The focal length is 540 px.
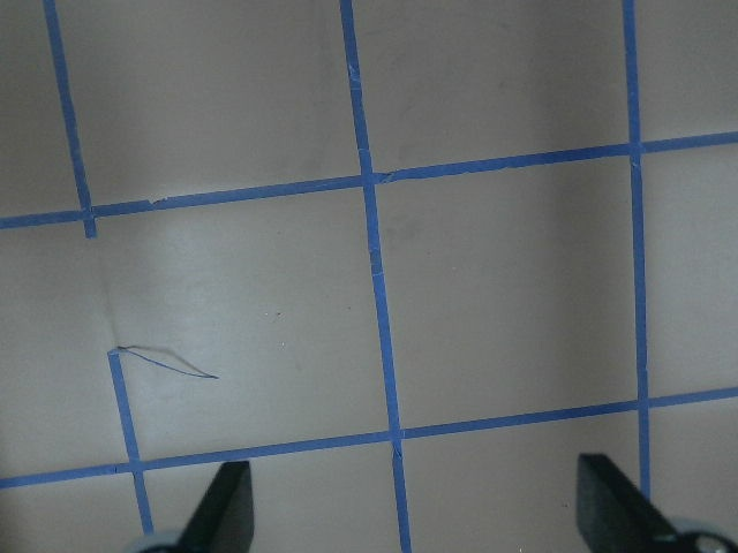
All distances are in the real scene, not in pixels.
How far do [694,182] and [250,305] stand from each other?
0.415 m

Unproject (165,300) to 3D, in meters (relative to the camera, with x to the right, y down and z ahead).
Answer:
(-0.184, 0.021, 0.480)

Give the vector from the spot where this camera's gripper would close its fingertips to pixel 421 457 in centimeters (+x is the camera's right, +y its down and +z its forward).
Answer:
(3.6, 11.6, 35.3)

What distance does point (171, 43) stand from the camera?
0.447 m

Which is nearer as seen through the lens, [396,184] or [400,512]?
[396,184]

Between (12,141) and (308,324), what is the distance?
29.7cm

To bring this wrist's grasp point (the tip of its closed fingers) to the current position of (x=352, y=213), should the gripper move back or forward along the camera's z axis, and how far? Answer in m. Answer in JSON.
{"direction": "forward", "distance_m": 0.314}

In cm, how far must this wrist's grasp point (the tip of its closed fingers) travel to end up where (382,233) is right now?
33.3

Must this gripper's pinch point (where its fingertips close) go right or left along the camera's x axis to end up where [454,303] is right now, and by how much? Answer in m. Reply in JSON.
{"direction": "right", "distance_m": 0.065}

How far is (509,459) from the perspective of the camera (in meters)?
0.517

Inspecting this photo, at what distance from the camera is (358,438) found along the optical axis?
0.508 metres

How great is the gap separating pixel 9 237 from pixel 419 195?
1.182 ft

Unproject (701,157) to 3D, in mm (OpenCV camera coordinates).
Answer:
(296, -107, 478)

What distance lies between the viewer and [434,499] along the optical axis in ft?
1.709

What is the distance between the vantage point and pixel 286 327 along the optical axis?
1.603 ft

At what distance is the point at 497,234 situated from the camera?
0.482 metres

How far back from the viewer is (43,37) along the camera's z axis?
442 millimetres

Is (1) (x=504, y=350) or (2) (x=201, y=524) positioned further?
(1) (x=504, y=350)

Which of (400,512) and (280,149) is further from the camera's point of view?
(400,512)

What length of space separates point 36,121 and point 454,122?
0.357 meters

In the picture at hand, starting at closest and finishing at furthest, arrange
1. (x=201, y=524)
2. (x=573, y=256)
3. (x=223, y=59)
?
(x=201, y=524) < (x=223, y=59) < (x=573, y=256)

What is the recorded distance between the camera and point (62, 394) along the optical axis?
49.1cm

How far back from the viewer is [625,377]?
0.508 m

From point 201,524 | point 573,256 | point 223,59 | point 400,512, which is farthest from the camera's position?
point 400,512

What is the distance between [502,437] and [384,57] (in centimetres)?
36.4

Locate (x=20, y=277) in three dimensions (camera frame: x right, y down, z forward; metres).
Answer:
(-0.310, 0.000, 0.472)

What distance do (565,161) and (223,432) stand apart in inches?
15.68
